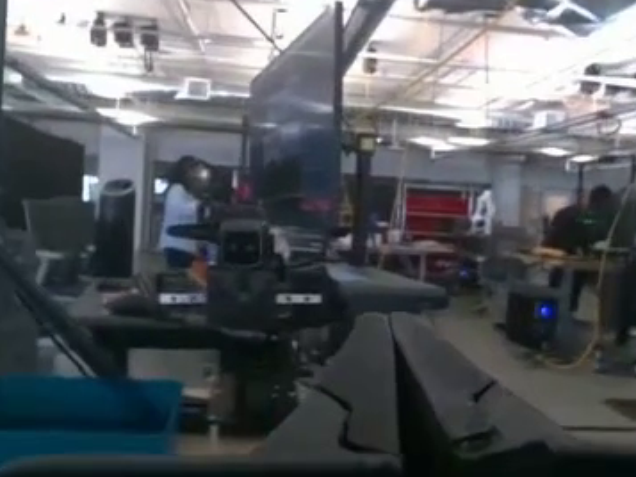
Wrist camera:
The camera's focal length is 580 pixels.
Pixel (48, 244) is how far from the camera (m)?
About 3.43 meters.

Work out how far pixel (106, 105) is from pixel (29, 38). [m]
About 0.75 meters.

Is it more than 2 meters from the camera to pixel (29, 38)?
Yep.

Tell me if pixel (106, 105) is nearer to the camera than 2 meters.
Nope.

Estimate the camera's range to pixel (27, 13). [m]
About 4.44 meters.

